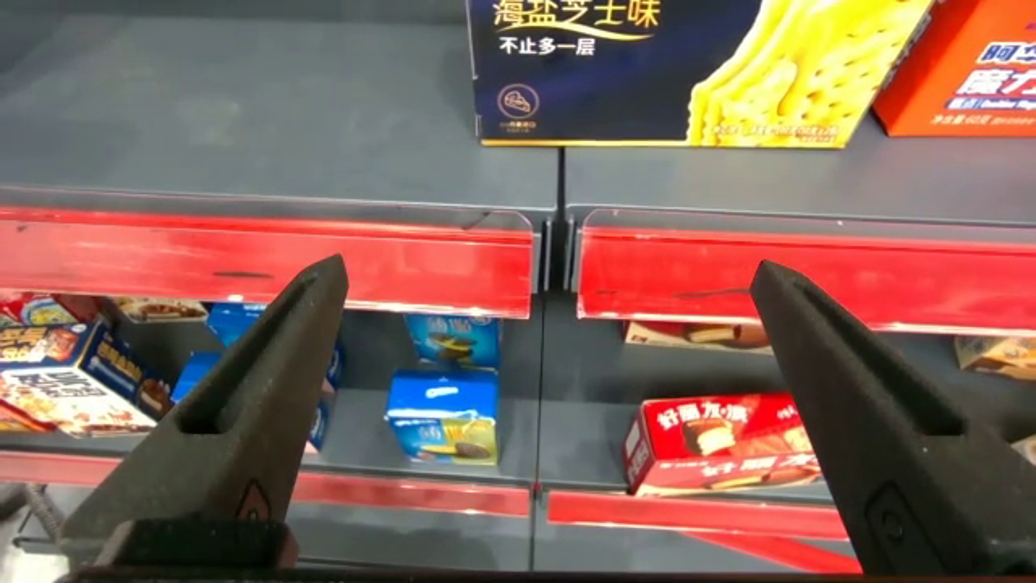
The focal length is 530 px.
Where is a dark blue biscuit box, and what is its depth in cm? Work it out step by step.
Location: (441, 412)
Edges: (386, 417), (496, 417)
Size in pixels = 496 − 386 = 110 px
Physical size ≈ 9.9 cm
Distance from the camera = focal length × physical size / size in pixels = 530 × 9.9 / 110 = 47.7 cm
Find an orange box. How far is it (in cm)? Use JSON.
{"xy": [959, 91], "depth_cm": 21.7}
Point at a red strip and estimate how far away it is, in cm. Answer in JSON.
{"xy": [696, 515], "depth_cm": 53.9}
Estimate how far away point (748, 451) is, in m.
0.460
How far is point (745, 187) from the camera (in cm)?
22.2
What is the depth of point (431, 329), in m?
0.561
